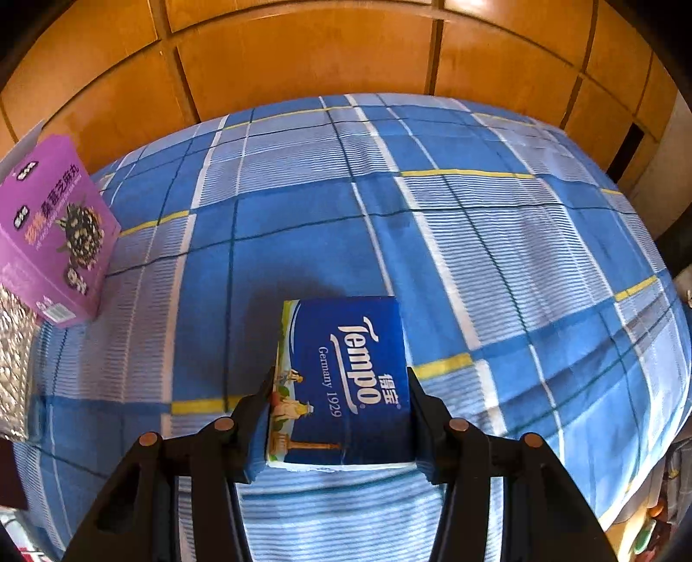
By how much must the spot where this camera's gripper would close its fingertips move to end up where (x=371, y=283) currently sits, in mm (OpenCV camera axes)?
(17, -47, 22)

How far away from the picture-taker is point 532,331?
5.17 inches

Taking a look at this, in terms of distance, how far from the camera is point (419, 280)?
151 mm

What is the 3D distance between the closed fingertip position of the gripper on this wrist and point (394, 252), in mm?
81

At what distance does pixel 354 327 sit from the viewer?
0.352 ft

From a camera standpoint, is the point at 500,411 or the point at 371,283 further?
the point at 371,283

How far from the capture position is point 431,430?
2.87 inches

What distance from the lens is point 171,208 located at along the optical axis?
0.631 feet

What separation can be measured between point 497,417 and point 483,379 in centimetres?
2.2

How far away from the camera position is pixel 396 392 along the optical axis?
9.1 cm

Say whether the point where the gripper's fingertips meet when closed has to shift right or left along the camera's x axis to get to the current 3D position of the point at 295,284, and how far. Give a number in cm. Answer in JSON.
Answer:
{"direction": "left", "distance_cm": 2.7}

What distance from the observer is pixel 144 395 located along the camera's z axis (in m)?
0.118

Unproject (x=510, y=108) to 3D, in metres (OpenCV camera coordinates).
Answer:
(0.330, -0.377, 0.332)

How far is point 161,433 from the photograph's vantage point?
108 mm

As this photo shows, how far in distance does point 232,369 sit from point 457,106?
1.418ft

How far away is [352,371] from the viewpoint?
0.315ft

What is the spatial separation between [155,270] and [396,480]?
0.201 m

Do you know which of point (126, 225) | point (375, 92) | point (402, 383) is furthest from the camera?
point (375, 92)

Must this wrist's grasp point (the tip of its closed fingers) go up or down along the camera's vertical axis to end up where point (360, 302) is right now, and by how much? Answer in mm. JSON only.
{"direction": "up", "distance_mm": 36}

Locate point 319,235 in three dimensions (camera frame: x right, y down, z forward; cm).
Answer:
(-1.4, -4.3, 16.9)

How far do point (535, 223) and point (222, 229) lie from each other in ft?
0.833

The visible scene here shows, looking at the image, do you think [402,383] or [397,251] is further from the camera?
[397,251]

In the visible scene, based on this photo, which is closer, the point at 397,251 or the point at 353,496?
the point at 353,496

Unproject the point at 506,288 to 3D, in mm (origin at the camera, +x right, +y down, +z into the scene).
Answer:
(106, -9, 146)

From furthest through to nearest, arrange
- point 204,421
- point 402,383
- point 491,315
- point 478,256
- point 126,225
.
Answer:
point 126,225, point 478,256, point 491,315, point 204,421, point 402,383

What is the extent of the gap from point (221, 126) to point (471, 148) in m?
0.302

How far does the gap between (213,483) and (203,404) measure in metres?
0.080
